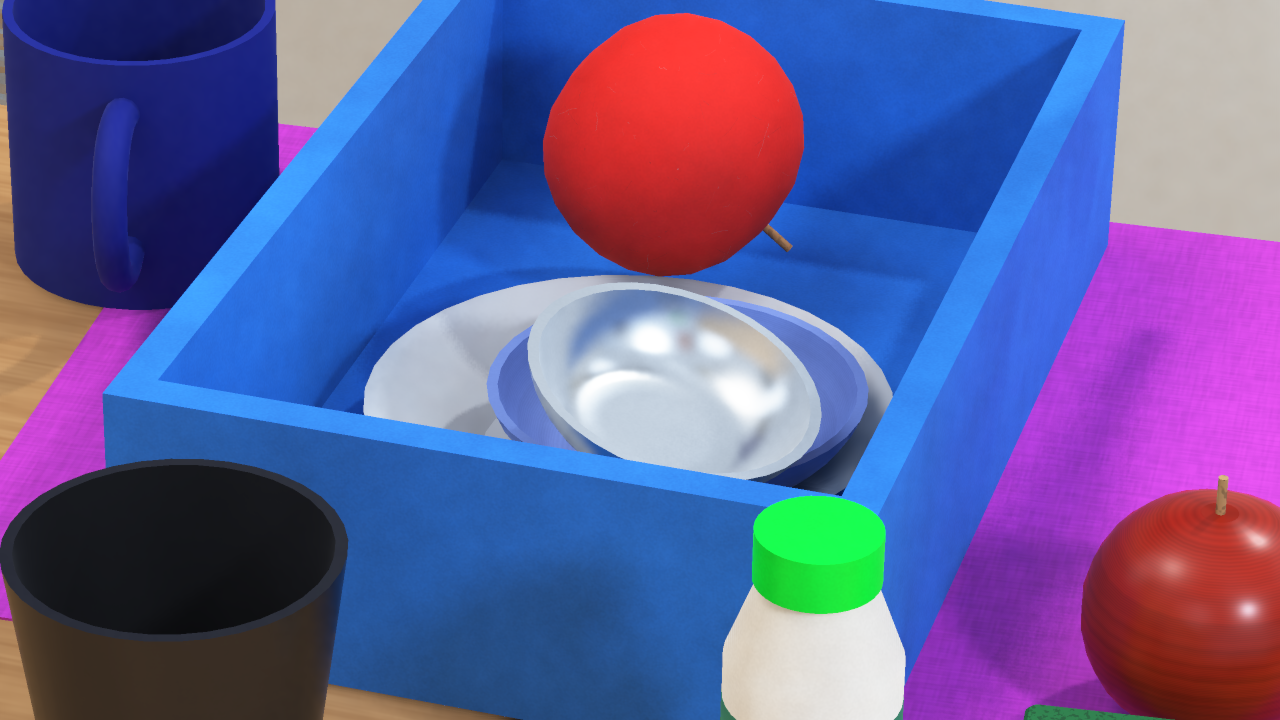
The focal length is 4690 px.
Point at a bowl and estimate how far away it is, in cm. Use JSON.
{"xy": [672, 382], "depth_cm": 125.3}
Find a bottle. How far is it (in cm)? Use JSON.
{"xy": [815, 620], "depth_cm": 105.8}
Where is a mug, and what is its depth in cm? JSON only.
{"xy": [136, 139], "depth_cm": 134.4}
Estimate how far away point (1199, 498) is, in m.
1.17
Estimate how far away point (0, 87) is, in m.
3.61
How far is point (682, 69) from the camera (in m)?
1.31
